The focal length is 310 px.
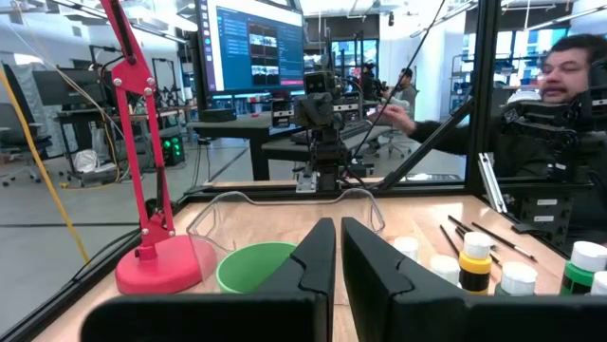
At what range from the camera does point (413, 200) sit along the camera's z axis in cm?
73.2

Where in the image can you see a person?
(569, 76)

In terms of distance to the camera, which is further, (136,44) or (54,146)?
(54,146)

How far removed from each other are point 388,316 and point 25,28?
5.974 metres

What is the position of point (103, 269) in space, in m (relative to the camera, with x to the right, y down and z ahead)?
(-0.319, 0.150, 0.480)

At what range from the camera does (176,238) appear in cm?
54.0

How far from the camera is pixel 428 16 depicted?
484.5 cm

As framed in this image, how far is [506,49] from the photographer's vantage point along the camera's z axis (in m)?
4.920

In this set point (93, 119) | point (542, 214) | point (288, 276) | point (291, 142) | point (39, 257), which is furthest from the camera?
point (93, 119)

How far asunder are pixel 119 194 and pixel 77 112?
1.224 meters

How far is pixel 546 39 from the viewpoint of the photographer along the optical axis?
4808 millimetres

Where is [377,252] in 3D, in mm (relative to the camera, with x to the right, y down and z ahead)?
(18, 20, 77)

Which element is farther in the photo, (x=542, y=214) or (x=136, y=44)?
(x=542, y=214)

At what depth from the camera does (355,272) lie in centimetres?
8.5

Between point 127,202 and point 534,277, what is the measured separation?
3697 millimetres

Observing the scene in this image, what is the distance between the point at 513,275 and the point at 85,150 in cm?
497.9

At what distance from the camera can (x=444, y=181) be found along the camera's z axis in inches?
31.39

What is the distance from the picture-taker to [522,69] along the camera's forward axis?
4.779 metres
